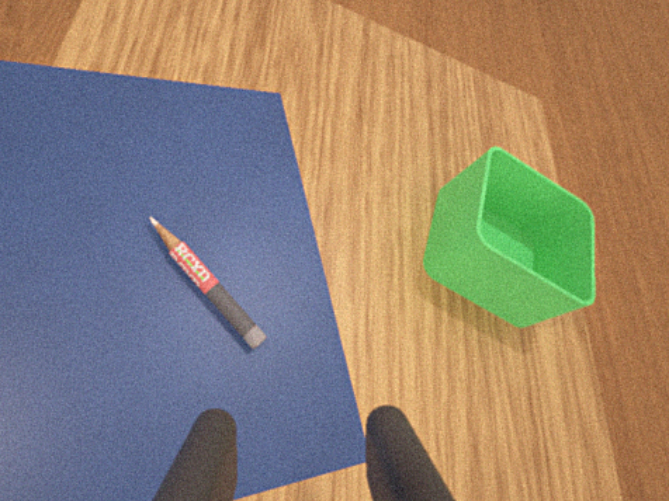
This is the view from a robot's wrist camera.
Subtracting the depth of the marker seen at column 211, row 288 from that of the bin seen at column 519, row 230 gives 20.7 centimeters.
Depth comparison of the spot at pixel column 197, row 105 and the spot at pixel column 14, row 256: the farther is the spot at pixel column 197, row 105.
The spot at pixel column 224, row 143 lies at a distance from the spot at pixel column 602, row 444 of about 45.7 centimeters.
Looking at the spot at pixel column 602, row 444 and the spot at pixel column 274, row 476, what sits nearer the lens is the spot at pixel column 274, row 476.
The spot at pixel column 574, row 167 is at a depth of 237.6 centimeters.
Relative to the camera, the spot at pixel column 224, row 143 sits at a depth of 41.9 centimeters.
The distance between the lens and the spot at pixel column 31, row 157 is 33.5 centimeters.
Between the marker seen at column 211, row 288 and the bin seen at column 519, row 230, the distance is 36.5 centimeters.
